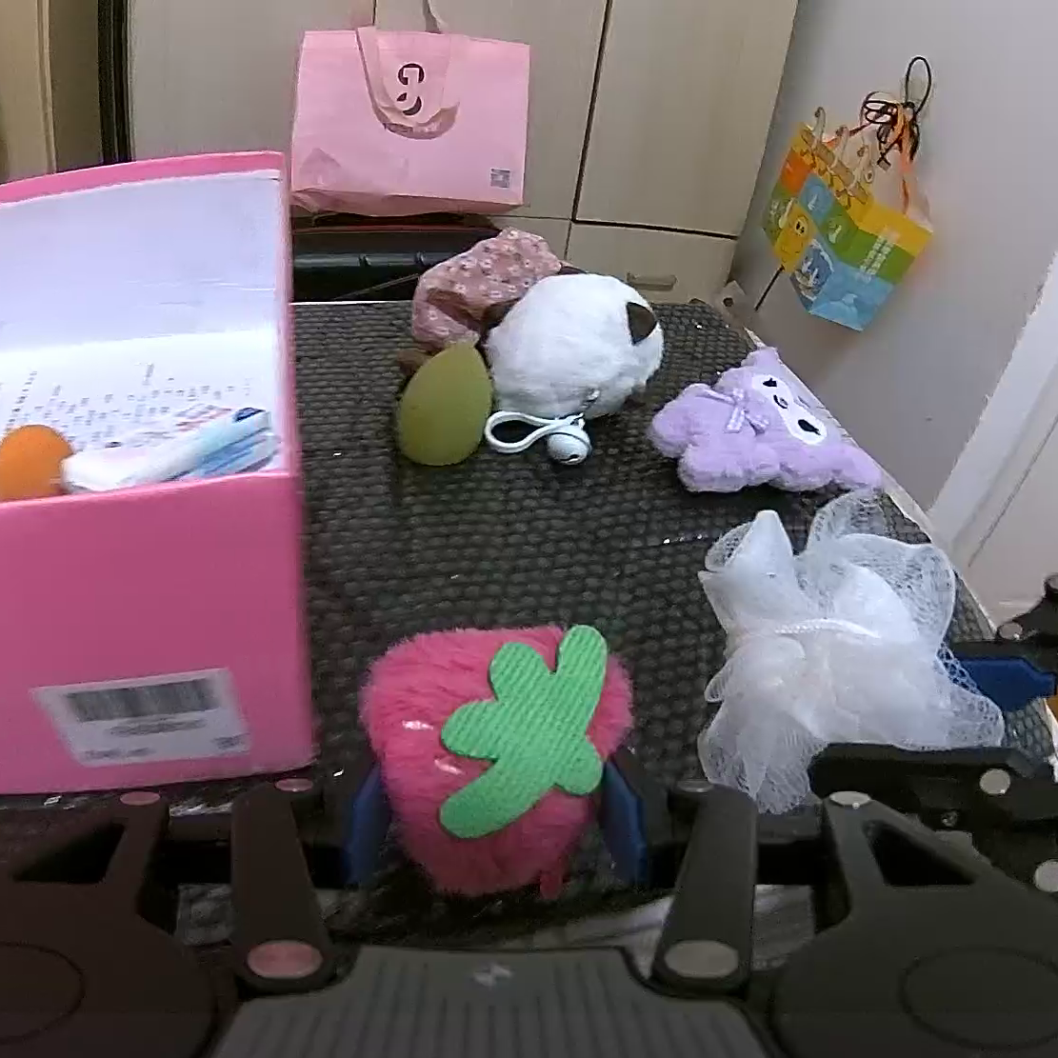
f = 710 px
Input: Estimate the distance that separates the white plush @ (561, 346) and the pink box @ (122, 638). Roughly is fine.
Output: Approximately 233mm.
Input: Seen from the camera, which is farther off, the white plush or the pink box?
Output: The white plush is deeper.
Input: Would the white plush make it through a 190mm-wide passage? Reply YES or NO.
Output: YES
Input: I'd like the distance from the camera to the orange ball. Roughly is fine.
Output: Looks like 230mm.
